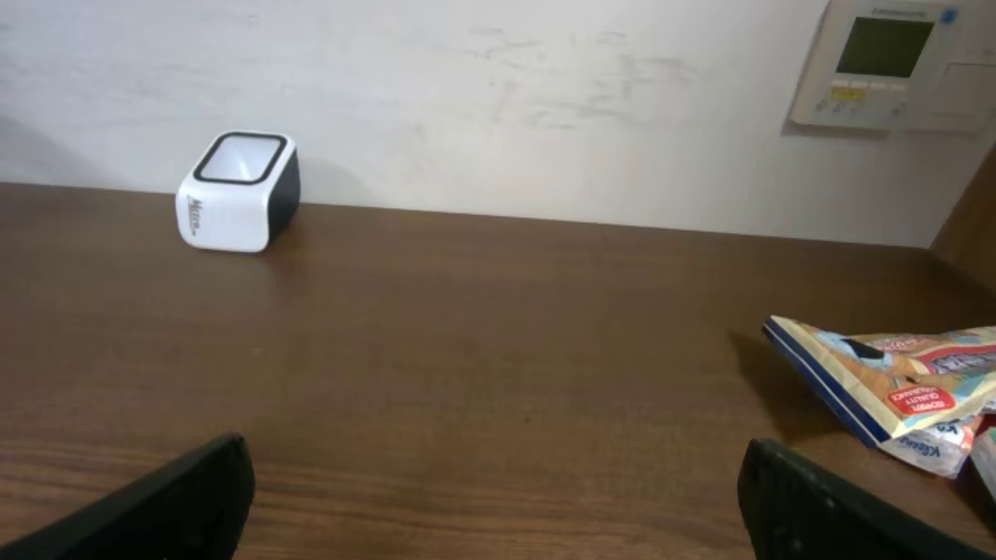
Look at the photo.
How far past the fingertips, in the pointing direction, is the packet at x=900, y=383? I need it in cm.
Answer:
16.1 centimeters
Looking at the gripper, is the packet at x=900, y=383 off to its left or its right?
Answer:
right
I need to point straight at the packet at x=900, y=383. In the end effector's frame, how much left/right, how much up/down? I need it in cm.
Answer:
22.8 centimeters to the right, then 10.0 centimeters down
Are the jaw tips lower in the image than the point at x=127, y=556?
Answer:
no
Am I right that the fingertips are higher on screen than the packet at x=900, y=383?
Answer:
no
